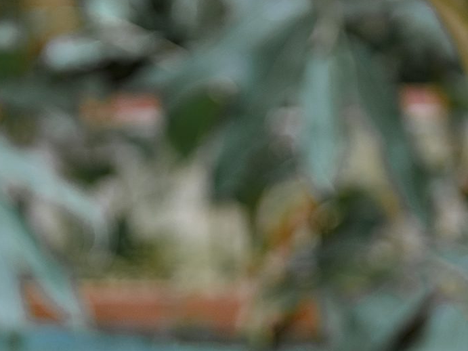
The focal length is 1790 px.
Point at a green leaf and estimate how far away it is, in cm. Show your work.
Location: (390, 129)
Opposite edges: (355, 39), (425, 221)
Size in pixels = sqrt((425 - 355)^2 + (221 - 39)^2) = 195 px
Actual size ≈ 18.9 cm
Distance from the camera = focal length * actual size / size in pixels = 1790 * 18.9 / 195 = 173.5 cm
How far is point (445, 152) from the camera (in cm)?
230.5
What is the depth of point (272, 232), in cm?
230.5
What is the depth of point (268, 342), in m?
2.147
